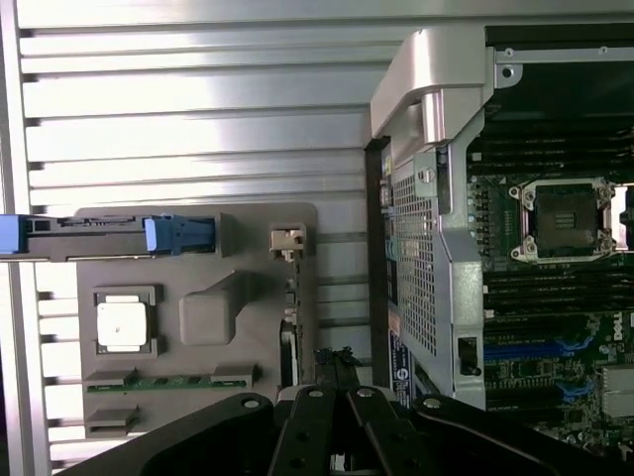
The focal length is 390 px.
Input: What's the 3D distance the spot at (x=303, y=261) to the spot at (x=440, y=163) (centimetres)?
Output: around 17.7 centimetres
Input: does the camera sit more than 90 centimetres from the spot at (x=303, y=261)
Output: no
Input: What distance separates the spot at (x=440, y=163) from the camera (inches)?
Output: around 8.4 inches
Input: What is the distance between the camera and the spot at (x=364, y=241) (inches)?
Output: around 14.4 inches
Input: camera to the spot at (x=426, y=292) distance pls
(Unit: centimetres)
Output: around 23.9 centimetres
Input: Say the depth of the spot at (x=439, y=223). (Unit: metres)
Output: around 0.213 metres
